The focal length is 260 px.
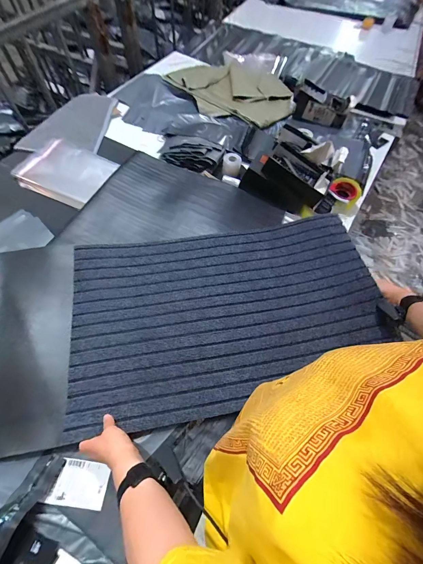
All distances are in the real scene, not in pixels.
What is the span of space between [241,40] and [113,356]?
1.959 m

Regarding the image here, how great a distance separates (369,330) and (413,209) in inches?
70.75

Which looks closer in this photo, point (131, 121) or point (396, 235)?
point (131, 121)

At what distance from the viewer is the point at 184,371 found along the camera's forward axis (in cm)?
62.9

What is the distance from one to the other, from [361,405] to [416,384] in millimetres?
50

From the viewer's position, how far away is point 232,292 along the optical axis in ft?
2.403

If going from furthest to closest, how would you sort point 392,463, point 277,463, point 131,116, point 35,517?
point 131,116 → point 35,517 → point 277,463 → point 392,463

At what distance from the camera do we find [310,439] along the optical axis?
0.223m

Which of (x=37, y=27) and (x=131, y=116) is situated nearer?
(x=131, y=116)

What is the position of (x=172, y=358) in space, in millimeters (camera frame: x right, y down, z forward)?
(-95, 185, 640)

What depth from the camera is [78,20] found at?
161.6cm

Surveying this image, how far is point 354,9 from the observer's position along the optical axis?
4.661 ft

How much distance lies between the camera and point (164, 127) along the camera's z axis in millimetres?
1114

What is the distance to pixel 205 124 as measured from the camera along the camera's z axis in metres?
1.101

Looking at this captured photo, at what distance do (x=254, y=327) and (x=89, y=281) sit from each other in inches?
18.23

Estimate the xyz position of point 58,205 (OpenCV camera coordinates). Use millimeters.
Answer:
(-531, -263, 910)

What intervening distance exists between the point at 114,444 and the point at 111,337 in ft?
0.809

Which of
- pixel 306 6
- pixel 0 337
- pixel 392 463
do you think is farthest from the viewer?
pixel 306 6

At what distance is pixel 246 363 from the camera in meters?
0.654

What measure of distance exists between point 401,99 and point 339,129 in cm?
41.3

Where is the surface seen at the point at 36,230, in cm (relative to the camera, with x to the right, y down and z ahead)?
(-55.7, -16.3, 83.8)

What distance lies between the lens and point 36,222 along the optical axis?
33.39 inches

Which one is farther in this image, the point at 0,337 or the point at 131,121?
the point at 131,121
